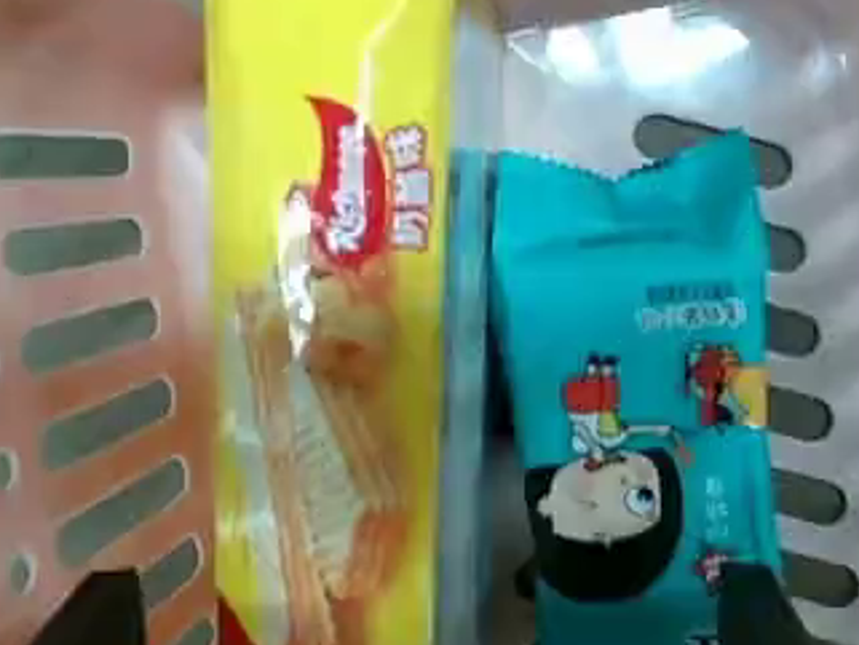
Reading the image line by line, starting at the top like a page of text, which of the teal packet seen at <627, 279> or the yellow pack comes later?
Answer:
The teal packet.
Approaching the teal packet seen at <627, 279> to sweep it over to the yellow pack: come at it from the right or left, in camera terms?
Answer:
Right.
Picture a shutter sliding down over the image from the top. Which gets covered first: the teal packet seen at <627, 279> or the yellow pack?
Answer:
The yellow pack.
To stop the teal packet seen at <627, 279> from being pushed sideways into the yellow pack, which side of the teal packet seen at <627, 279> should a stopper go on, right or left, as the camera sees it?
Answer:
Left.
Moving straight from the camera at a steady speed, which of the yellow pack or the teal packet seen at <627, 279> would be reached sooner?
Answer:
The yellow pack.
